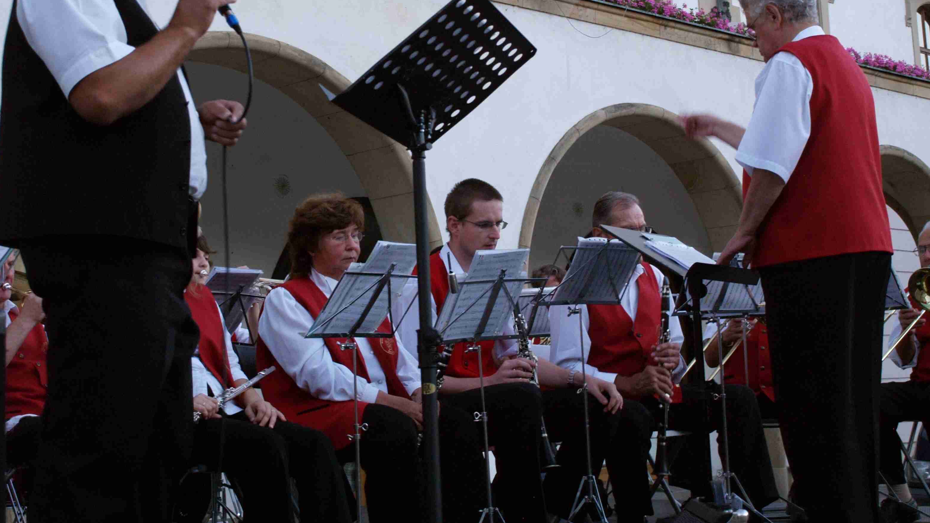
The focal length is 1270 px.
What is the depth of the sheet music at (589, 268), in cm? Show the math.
Opposite edges: (550, 304), (638, 253)
Real size: about 43.2 cm
Apparent size = sqrt((638 - 550)^2 + (304 - 253)^2) = 102 px
Distance from the camera = focal length * real size / apparent size = 1270 * 43.2 / 102 = 537.9 cm
